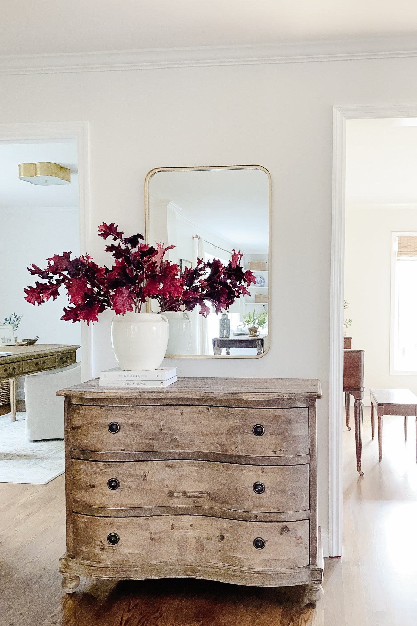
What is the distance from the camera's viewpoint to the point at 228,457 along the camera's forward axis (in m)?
2.23

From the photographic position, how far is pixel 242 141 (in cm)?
272

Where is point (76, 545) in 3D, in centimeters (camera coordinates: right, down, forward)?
(-56, 100, 231)

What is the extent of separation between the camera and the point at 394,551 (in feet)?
9.02

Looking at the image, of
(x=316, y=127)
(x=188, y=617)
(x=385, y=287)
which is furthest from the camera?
(x=385, y=287)

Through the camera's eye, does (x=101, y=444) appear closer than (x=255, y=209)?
Yes

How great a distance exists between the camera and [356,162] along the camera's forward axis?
16.6 feet

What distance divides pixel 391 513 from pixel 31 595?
2.11 metres

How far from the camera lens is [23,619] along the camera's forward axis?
2152mm

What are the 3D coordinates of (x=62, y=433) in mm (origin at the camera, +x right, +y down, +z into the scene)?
(-1334, 1103, 4914)

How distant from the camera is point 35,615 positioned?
7.15 feet

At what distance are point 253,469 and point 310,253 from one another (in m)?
1.11

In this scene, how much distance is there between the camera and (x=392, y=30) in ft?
8.12

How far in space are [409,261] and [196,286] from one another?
5175 millimetres

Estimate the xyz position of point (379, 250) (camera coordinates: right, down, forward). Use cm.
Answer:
(222, -81, 699)

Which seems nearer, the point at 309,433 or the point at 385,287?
the point at 309,433

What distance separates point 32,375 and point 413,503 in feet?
11.3

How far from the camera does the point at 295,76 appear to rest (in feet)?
8.79

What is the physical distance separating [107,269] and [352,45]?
1.60 metres

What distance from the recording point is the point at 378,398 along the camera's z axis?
15.0 ft

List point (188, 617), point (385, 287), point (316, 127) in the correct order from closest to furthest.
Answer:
point (188, 617)
point (316, 127)
point (385, 287)

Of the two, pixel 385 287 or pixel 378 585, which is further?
pixel 385 287

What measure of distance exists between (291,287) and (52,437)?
125 inches
